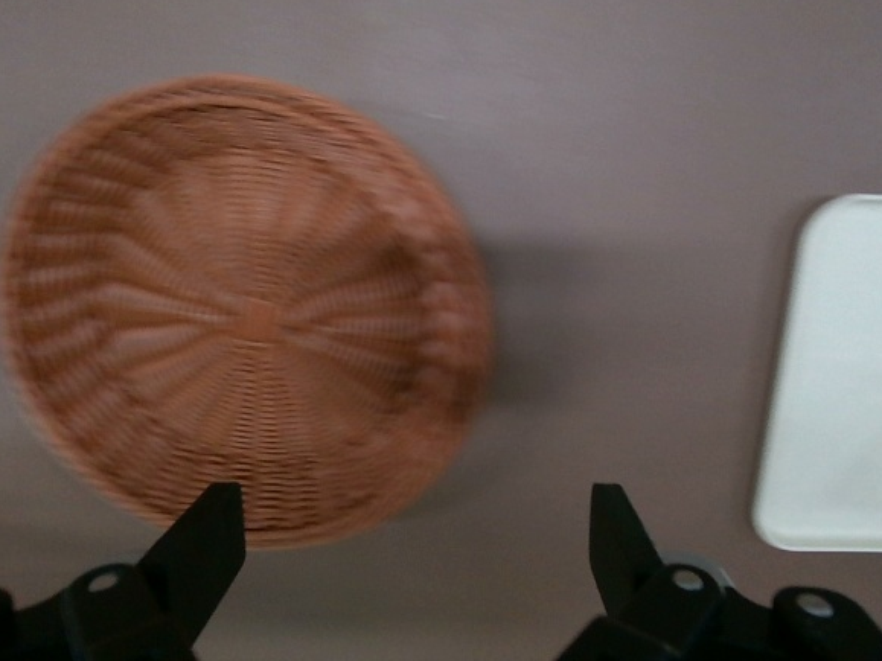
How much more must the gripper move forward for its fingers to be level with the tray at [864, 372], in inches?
Estimated 9.8 inches.
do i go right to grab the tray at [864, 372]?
Yep.
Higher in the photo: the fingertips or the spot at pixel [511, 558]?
In the photo, the fingertips appear higher than the spot at pixel [511, 558].
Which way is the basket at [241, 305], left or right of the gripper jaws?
I'd say left.
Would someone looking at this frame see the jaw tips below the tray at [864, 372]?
Yep.
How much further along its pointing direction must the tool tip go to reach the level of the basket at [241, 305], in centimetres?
About 23.2 centimetres along the axis.
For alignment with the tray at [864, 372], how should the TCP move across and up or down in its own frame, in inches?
Move the gripper 11.7 inches right and 1.5 inches down.
